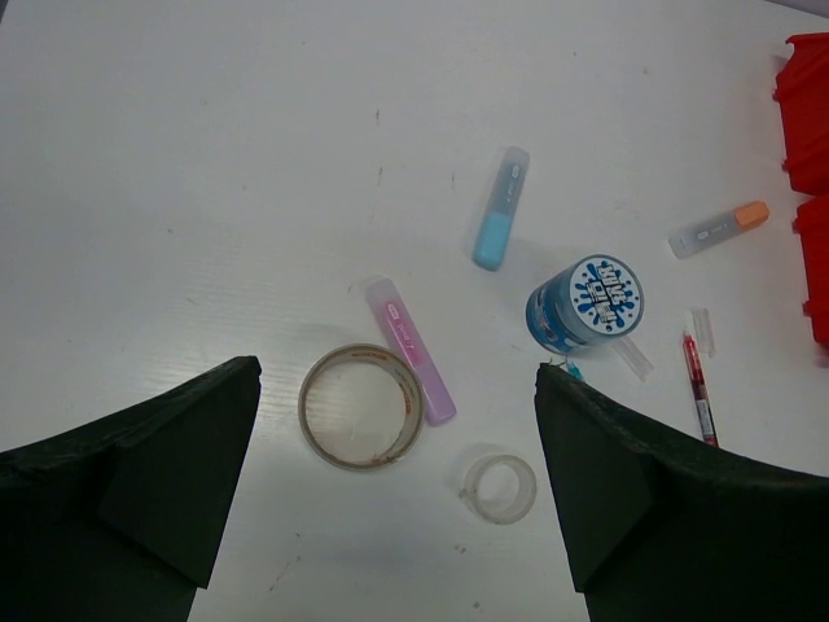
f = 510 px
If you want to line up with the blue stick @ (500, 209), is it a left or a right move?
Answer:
right
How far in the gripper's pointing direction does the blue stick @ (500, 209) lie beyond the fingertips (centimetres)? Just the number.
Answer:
26.3
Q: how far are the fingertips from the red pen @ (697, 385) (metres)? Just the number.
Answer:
0.397
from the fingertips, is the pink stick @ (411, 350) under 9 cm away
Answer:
no
